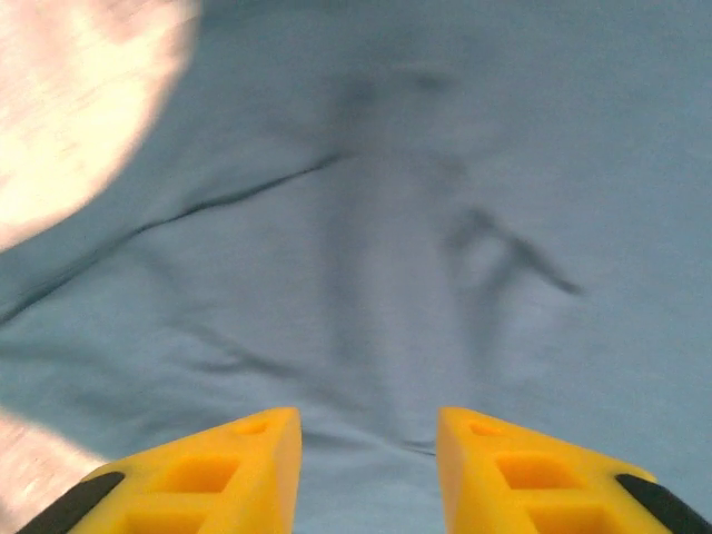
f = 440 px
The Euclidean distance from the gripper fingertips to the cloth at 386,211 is 0.123m.
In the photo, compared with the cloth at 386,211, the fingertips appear lower.
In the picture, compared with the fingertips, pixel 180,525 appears lower.
